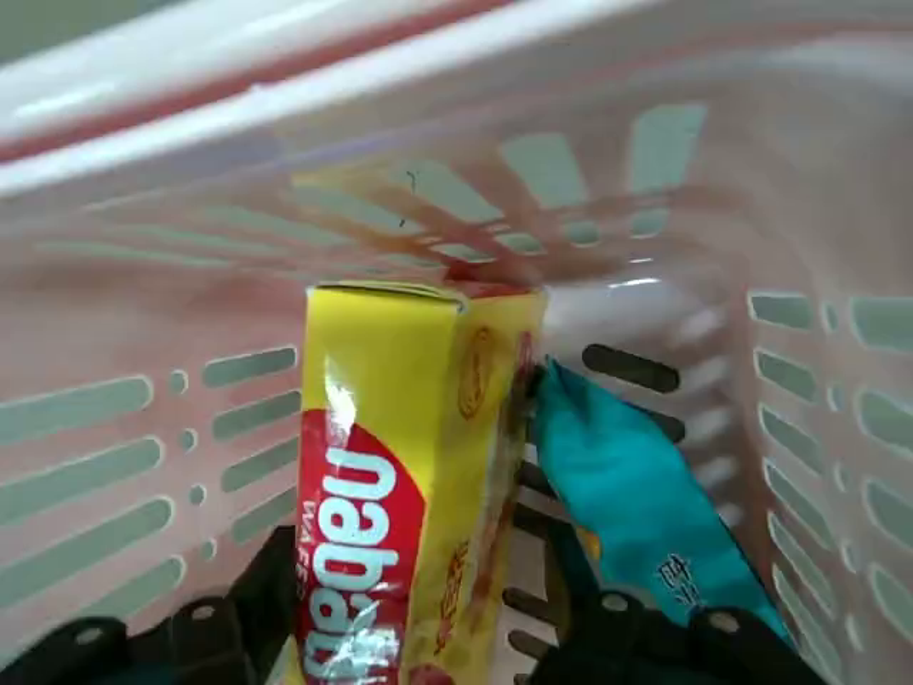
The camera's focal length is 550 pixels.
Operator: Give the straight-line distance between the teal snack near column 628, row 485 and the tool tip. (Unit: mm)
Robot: about 58 millimetres
